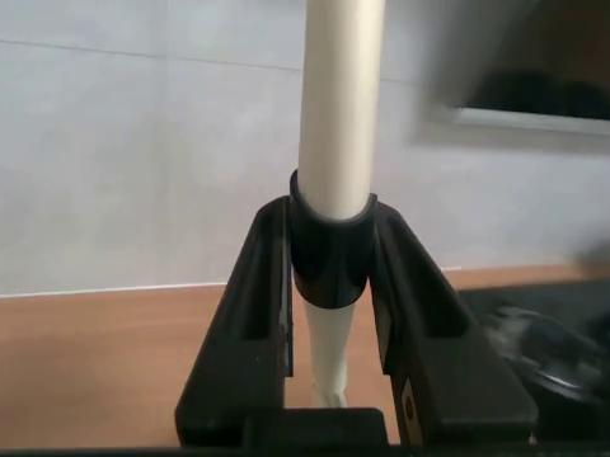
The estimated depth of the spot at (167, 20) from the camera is 0.546 metres.
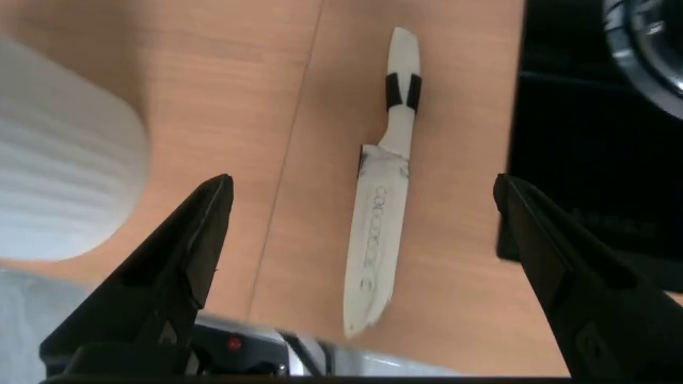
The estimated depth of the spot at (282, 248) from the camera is 0.328 metres.
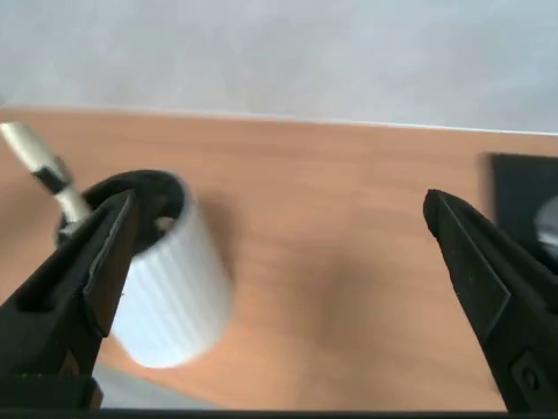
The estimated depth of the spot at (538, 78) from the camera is 0.679 metres.
